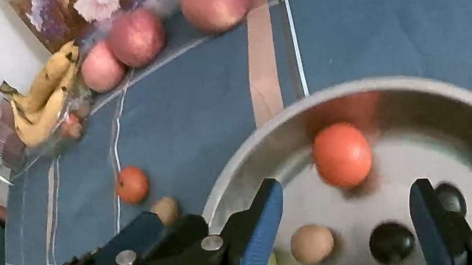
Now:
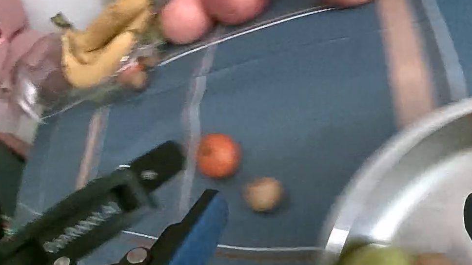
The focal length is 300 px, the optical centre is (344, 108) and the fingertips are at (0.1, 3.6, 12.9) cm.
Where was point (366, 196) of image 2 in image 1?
[226, 202]
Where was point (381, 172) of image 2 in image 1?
[229, 179]
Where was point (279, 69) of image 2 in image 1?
[171, 102]
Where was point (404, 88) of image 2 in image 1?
[264, 97]
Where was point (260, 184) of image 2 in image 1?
[158, 203]
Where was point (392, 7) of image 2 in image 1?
[259, 23]
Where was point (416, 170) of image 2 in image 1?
[263, 172]
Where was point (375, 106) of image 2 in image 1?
[242, 119]
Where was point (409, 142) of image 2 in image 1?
[249, 149]
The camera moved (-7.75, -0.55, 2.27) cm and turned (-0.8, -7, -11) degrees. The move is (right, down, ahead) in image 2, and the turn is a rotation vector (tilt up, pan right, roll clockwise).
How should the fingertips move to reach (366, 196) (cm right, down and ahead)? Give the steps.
Match in image 1: (226, 202)
Lens distortion: too large to triangulate
Estimated depth ≈ 16.3 cm
Right of the camera ≈ 1.3 cm
Down from the camera ≈ 4.9 cm
Offset = (right, down, depth) − fingertips = (1.3, 4.9, 16.3) − (0.1, 3.6, 12.9) = (1.2, 1.3, 3.4) cm
Between the fingers? no
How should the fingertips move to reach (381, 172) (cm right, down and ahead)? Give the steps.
Match in image 1: (229, 179)
Lens distortion: too large to triangulate
Estimated depth ≈ 16.6 cm
Right of the camera = (x − centre x) × depth / focal length = (381 − 344) × 16.6 / 300 = 2.0 cm
Down from the camera = (y − centre y) × depth / focal length = (172 − 108) × 16.6 / 300 = 3.5 cm
Offset = (right, down, depth) − fingertips = (2.0, 3.5, 16.6) − (0.1, 3.6, 12.9) = (1.9, -0.1, 3.7) cm
Between the fingers? no
